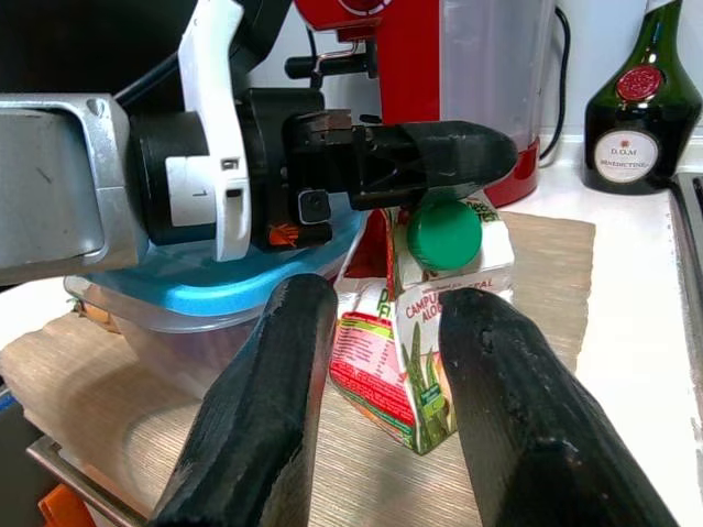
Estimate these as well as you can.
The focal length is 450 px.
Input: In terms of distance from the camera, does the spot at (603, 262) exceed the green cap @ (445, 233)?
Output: Yes
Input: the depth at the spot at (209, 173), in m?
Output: 0.142 meters
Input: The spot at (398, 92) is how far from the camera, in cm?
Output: 45.0 centimeters
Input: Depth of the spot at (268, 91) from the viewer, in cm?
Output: 15.8 centimeters
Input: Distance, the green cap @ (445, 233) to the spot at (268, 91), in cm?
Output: 8.5 centimeters
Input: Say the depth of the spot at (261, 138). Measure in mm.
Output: 151 millimeters
